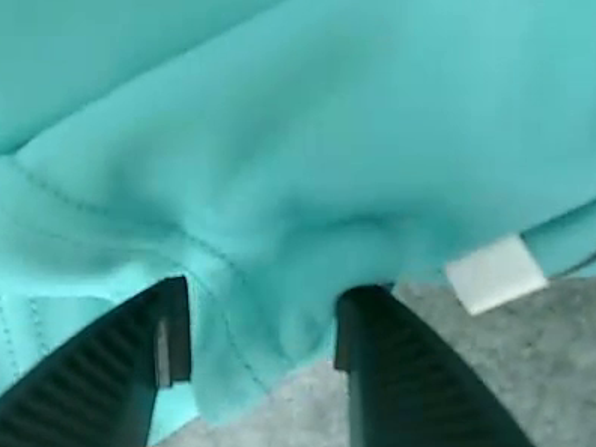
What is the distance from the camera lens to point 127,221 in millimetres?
133

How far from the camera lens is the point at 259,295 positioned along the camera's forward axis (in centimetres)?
14.0

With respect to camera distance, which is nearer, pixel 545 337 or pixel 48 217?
pixel 48 217

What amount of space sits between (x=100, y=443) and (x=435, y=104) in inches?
3.19

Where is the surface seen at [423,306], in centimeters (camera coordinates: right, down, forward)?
(2.8, 1.9, 16.1)

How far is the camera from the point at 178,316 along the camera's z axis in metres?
0.12

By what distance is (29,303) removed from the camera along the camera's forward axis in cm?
14.2

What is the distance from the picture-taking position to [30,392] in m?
0.09

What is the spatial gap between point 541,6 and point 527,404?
9.8cm

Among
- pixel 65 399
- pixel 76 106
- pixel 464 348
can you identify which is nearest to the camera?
pixel 65 399

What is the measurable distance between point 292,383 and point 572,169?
7.9 cm

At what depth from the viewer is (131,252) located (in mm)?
134

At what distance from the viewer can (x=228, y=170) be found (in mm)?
129

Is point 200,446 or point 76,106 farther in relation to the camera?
point 200,446

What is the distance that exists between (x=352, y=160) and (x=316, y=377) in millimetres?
61

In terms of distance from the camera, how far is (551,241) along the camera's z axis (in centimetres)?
13.9

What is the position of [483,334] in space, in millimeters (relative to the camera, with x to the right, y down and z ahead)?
(43, 26, 165)

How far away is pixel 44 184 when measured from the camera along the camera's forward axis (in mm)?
128

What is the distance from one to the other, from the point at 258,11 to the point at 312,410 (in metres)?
0.10

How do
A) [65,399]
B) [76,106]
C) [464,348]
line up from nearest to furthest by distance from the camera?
[65,399]
[76,106]
[464,348]

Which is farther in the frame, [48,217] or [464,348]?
[464,348]

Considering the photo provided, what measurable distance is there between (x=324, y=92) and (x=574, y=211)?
0.175ft

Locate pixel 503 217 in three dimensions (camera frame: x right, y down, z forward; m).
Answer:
(0.039, -0.001, 0.135)
